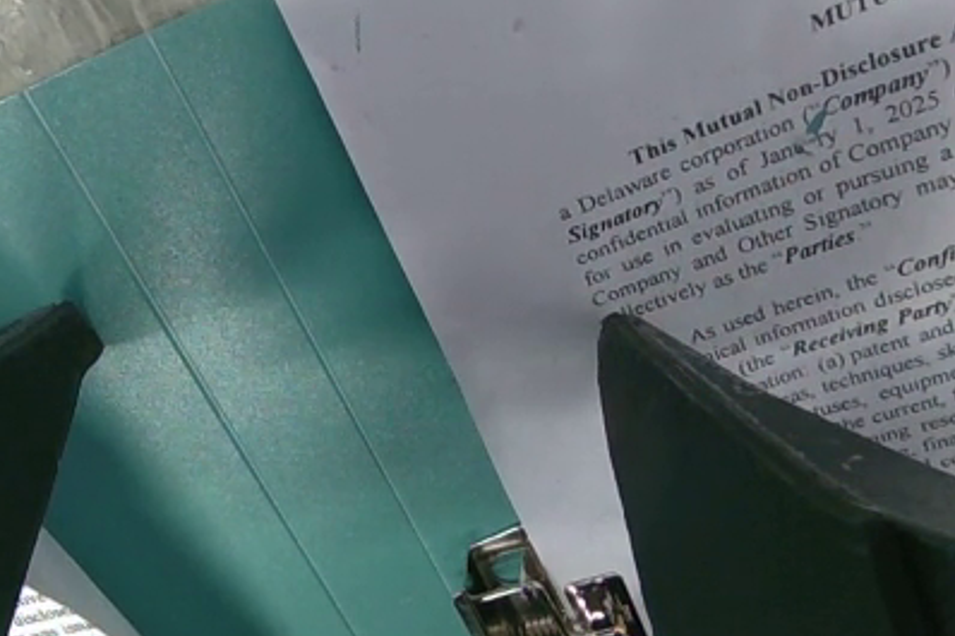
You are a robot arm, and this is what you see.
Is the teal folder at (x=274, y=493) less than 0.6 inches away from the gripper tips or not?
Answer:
no
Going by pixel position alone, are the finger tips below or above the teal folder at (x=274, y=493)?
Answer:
above
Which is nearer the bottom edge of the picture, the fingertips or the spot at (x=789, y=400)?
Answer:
the spot at (x=789, y=400)
